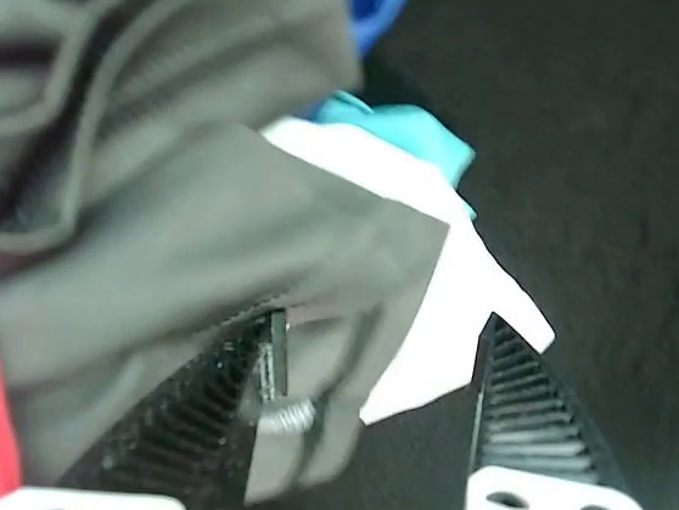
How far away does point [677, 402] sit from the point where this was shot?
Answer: Roughly 24 centimetres.
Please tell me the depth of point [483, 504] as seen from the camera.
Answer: 7 centimetres, roughly.
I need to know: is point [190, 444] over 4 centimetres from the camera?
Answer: yes
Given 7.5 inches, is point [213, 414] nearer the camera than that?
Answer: yes
